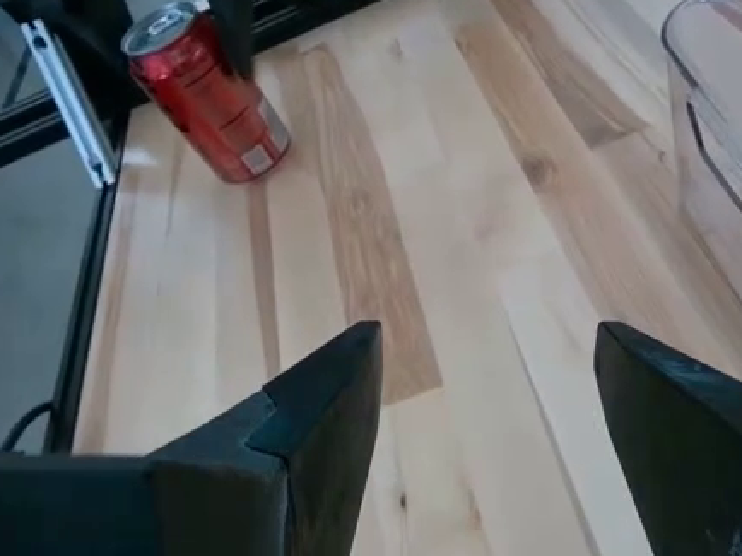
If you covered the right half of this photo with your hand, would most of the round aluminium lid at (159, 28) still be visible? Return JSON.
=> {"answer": "yes"}
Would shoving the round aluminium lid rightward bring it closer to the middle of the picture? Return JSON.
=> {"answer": "yes"}
